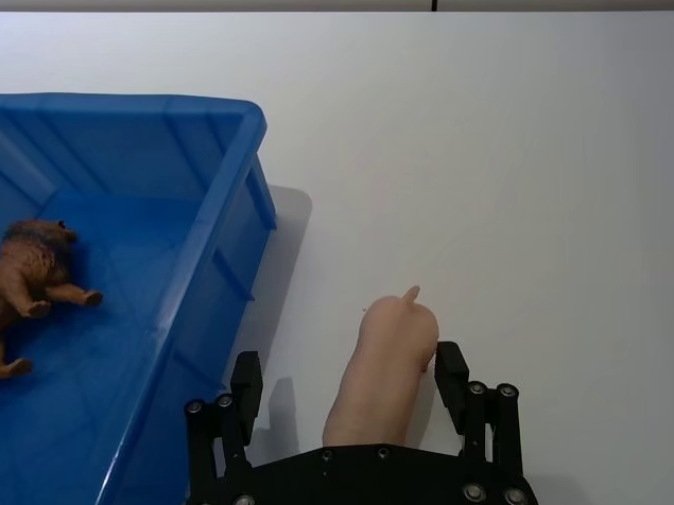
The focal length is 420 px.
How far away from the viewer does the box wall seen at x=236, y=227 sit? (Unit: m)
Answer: 0.194 metres
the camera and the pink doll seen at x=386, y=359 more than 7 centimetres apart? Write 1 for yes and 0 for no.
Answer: 1
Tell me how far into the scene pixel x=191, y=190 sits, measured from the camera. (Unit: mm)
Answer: 250 millimetres
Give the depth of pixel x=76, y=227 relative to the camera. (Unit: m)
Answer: 0.259 metres
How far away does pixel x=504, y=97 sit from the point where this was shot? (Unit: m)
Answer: 0.287 metres
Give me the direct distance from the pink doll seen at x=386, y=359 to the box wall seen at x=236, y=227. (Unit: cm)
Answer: 9.4 centimetres
